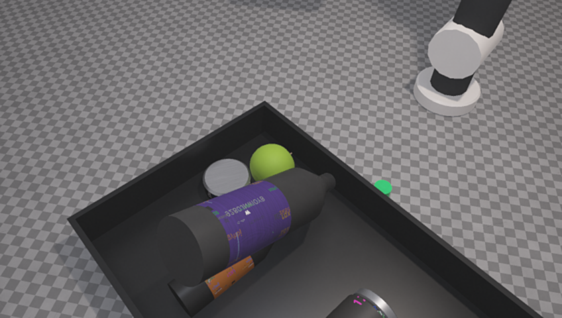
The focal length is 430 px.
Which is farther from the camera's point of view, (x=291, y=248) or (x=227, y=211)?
(x=291, y=248)

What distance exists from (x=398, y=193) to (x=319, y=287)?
238mm

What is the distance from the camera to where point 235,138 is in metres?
0.82

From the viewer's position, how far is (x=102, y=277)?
67.2 centimetres

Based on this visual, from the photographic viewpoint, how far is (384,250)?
70.3cm

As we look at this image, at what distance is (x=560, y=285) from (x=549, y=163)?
26.2cm

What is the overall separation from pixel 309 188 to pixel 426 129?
0.38 metres

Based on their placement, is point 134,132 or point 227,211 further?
point 134,132

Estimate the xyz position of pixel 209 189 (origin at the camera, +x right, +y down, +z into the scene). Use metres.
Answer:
(-0.124, 0.052, 0.739)

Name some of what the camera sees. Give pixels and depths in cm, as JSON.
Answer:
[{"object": "can", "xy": [225, 177], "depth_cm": 75.4}, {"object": "bottle", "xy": [238, 223], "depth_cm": 51.7}]

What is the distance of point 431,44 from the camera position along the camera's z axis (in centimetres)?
83.2

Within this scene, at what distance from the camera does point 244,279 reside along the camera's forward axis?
26.33 inches

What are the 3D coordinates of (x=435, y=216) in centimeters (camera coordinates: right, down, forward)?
(27.0, 10.1, 75.0)

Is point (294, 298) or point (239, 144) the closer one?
point (294, 298)

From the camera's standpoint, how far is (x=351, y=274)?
2.217 ft

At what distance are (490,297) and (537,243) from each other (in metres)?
0.18

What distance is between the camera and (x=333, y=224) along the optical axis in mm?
734

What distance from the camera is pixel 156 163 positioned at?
0.82 metres
